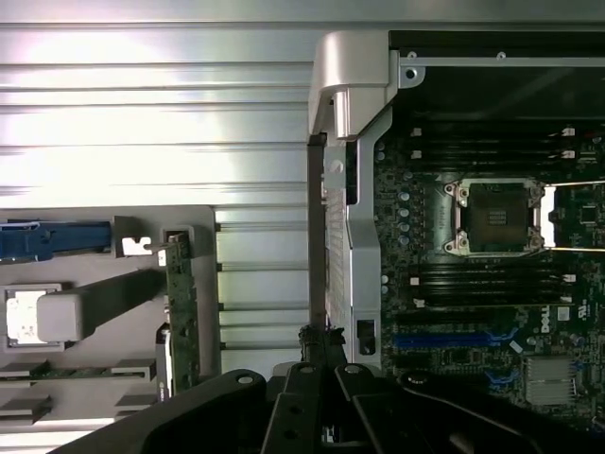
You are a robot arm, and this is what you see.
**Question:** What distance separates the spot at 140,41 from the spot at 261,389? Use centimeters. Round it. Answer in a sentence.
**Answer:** The distance of the spot at 140,41 from the spot at 261,389 is about 38 cm.

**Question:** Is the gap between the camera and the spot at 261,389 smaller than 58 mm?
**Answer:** no

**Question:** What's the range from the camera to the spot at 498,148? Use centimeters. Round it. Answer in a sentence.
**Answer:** In this image, the depth of the spot at 498,148 is roughly 35 cm.

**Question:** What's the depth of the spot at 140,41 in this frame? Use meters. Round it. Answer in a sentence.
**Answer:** The spot at 140,41 appears at a camera distance of 0.36 m.

